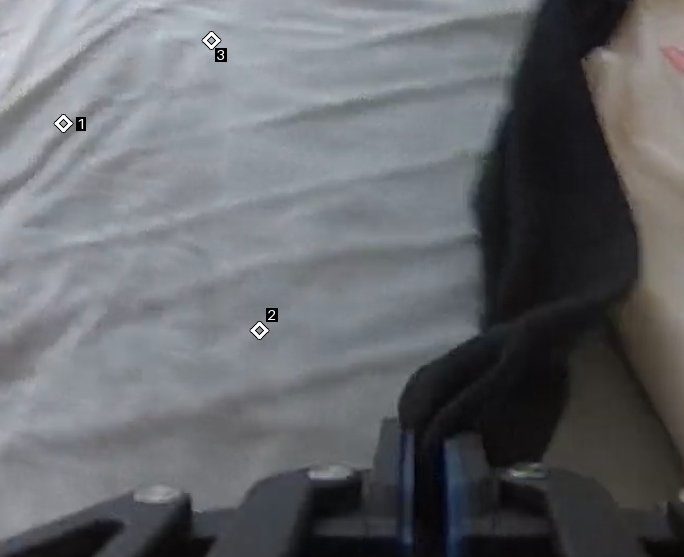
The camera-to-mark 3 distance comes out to 0.510m.
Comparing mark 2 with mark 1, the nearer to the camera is mark 2.
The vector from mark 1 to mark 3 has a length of 0.114m.
